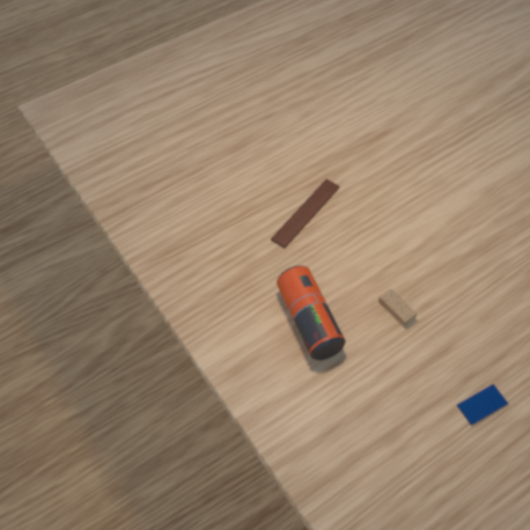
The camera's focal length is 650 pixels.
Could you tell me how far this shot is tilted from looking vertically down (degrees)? 34 degrees
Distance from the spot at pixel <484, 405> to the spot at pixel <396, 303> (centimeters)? 19cm
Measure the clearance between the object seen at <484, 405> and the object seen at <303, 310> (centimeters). 17cm
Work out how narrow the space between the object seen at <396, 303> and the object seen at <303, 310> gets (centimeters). 8cm
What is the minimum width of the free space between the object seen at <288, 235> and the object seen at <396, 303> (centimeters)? 17cm
